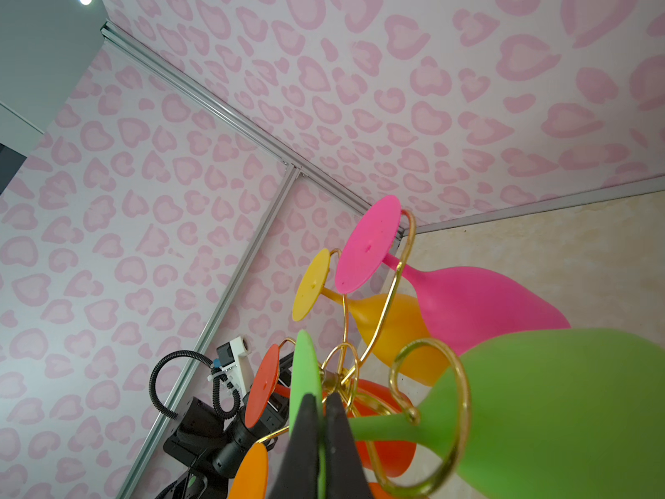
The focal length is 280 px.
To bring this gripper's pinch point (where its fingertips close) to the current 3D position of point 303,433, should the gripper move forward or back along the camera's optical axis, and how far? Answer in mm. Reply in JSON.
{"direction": "back", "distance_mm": 20}

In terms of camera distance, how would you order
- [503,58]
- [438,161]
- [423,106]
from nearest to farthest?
[503,58] < [423,106] < [438,161]

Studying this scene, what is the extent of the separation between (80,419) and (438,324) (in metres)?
0.86

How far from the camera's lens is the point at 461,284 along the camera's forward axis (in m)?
0.21

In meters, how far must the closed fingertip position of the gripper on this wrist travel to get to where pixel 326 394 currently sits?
0.12

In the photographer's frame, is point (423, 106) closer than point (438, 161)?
Yes

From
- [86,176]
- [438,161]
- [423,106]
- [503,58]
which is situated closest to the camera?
[503,58]

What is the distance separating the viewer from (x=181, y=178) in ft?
2.42

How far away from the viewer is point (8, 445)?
581 millimetres

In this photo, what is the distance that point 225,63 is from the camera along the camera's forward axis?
2.027 feet

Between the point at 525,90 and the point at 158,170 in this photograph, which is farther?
the point at 158,170

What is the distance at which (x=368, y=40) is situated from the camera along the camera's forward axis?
1.409 ft

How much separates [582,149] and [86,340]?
104.2 centimetres

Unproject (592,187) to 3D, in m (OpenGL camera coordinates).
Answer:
(0.414, 0.093, -0.469)

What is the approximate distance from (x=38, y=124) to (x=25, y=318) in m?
2.10

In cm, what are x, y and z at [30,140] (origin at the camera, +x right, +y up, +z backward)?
(-217.7, 73.9, -190.3)

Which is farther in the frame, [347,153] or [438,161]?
[347,153]

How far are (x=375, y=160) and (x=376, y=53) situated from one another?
254mm

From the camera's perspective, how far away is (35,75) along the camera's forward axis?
5.519ft

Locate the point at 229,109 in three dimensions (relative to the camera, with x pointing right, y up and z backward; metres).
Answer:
(-0.286, 0.362, -0.759)

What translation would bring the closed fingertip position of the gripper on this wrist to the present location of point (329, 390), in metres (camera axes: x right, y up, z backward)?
(0.004, -0.043, -0.104)

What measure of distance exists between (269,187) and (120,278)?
1.469ft

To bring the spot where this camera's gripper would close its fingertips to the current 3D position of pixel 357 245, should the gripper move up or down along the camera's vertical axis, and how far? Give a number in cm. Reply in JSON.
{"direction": "up", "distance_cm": 5.4}

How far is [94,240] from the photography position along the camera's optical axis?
2.169 ft

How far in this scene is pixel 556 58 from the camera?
0.34 metres

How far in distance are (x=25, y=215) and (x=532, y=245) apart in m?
1.07

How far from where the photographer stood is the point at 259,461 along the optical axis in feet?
0.66
